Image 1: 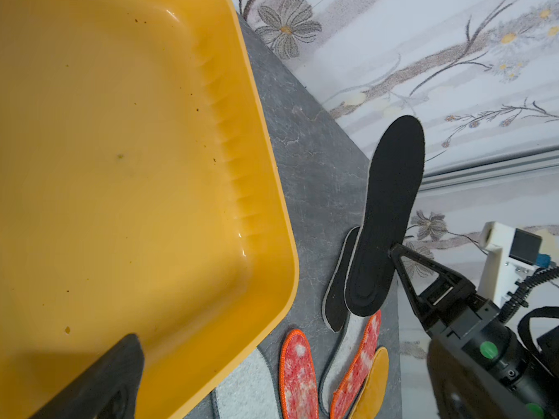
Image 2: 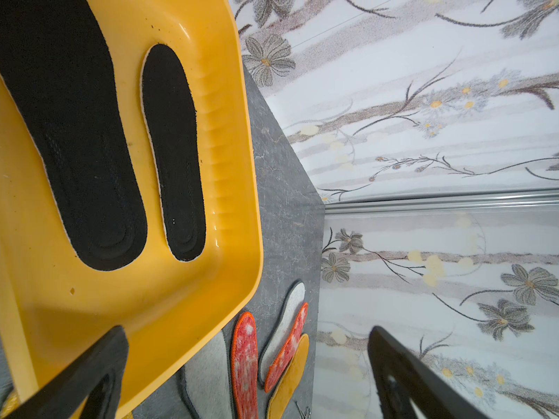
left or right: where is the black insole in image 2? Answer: Left
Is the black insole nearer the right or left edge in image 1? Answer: Right
